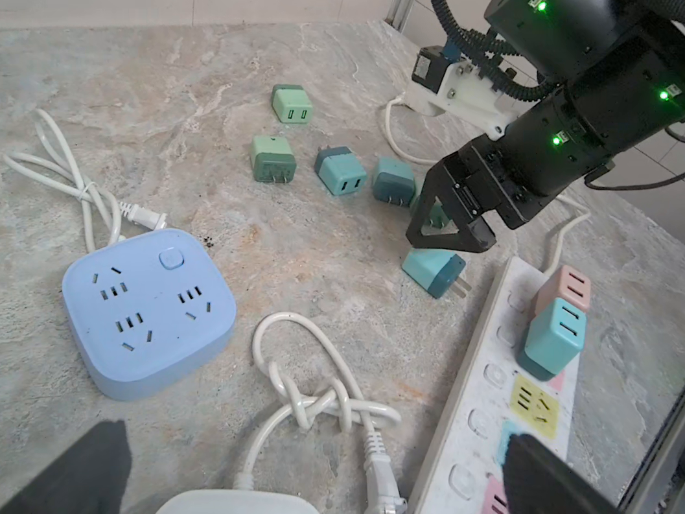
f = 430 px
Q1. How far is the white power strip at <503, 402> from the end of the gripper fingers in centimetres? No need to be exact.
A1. around 27 cm

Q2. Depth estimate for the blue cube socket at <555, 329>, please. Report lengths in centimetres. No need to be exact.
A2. around 31 cm

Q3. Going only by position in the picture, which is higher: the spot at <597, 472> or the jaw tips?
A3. the jaw tips

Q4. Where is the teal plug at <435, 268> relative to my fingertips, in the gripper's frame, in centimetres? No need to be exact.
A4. right by 11 cm / down by 15 cm / forward by 26 cm

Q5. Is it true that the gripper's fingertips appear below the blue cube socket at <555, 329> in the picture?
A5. yes

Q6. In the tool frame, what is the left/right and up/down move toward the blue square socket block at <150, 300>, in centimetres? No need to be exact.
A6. left by 11 cm / down by 10 cm

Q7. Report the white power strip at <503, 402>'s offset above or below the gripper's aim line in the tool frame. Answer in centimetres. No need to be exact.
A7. down by 18 cm

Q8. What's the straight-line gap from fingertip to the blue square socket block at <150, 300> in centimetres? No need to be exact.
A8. around 23 cm

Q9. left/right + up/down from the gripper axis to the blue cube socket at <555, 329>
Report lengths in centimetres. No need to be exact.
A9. right by 17 cm / down by 13 cm

